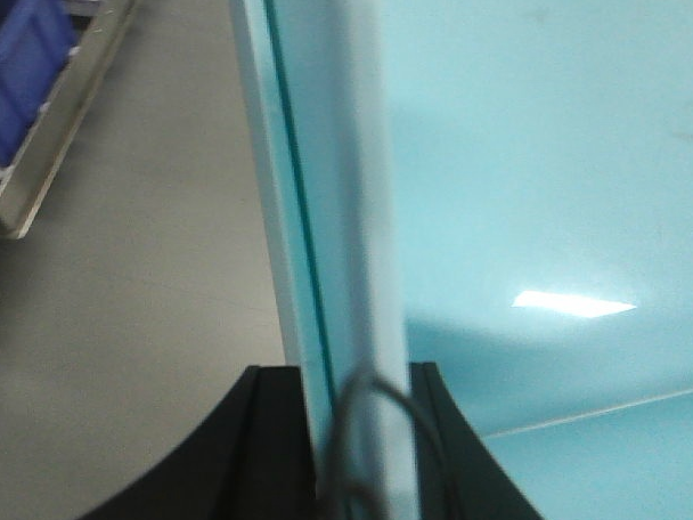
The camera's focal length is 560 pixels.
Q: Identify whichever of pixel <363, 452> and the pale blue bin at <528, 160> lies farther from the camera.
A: It would be the pale blue bin at <528, 160>.
